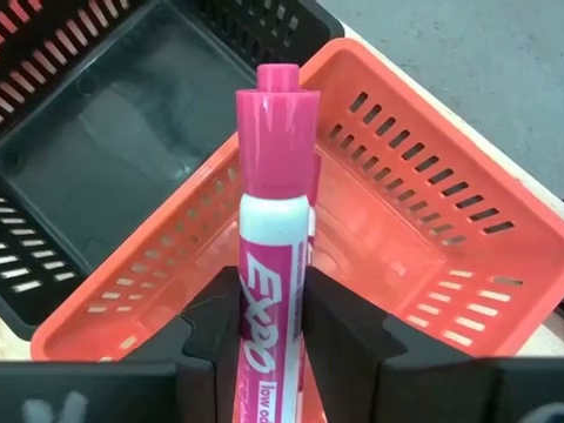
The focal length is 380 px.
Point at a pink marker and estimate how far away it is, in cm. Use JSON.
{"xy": [276, 107], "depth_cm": 7.8}
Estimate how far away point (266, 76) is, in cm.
8.3
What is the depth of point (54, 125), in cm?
18.8
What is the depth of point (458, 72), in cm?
105.7
